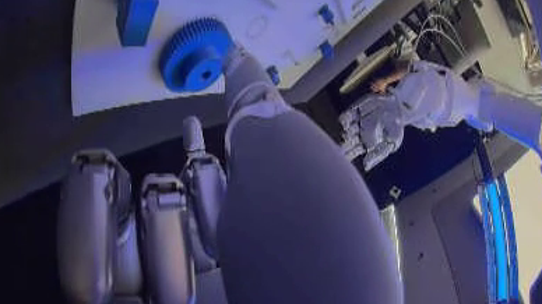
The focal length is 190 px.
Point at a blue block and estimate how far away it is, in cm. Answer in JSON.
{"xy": [137, 7], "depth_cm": 6.1}
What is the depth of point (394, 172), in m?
2.075
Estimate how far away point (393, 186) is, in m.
2.092
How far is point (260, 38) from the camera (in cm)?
18.3
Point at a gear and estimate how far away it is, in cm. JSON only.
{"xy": [197, 53], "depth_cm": 12.3}
